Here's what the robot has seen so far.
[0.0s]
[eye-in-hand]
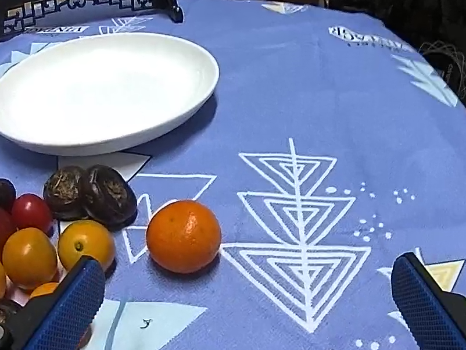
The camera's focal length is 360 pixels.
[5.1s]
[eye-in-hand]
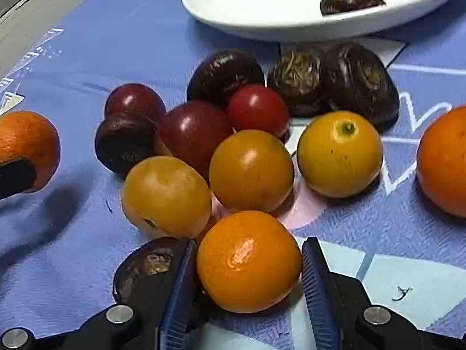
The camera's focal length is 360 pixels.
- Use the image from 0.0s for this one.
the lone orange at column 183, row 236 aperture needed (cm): 4.5
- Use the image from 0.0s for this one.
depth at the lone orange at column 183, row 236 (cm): 19.5
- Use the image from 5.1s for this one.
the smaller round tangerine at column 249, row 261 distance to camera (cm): 10.7
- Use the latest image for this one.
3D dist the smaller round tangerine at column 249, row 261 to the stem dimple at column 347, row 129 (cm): 6.3
